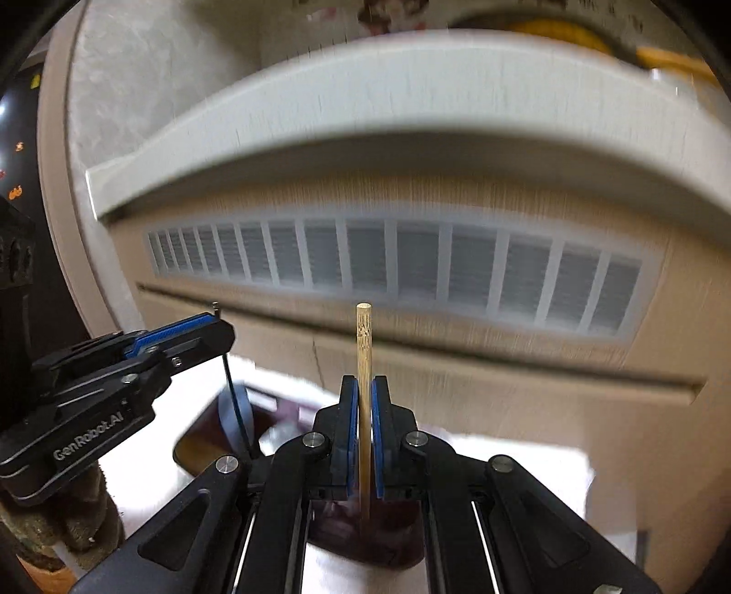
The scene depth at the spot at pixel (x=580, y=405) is 19.5 cm.
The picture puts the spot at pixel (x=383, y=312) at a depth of 22.9 cm.
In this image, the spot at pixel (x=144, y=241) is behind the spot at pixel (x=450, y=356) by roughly 9.5 cm.
